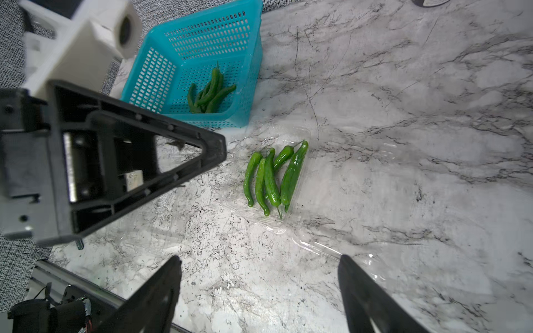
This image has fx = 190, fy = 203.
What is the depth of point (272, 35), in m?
0.47
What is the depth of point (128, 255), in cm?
44.5
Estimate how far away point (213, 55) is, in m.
0.51
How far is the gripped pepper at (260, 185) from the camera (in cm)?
33.9
